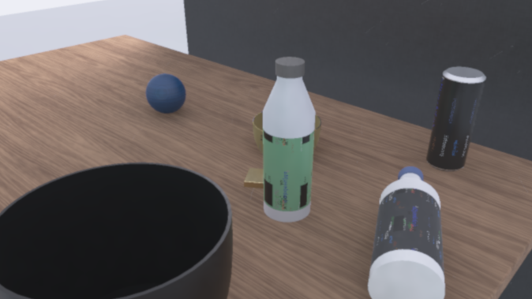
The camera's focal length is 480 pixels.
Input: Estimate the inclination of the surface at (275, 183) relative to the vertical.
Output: about 0 deg
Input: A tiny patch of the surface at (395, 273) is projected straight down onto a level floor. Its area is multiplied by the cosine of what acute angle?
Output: about 90 deg
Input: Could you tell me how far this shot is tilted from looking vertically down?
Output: about 63 deg
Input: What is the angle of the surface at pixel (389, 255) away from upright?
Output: about 56 deg
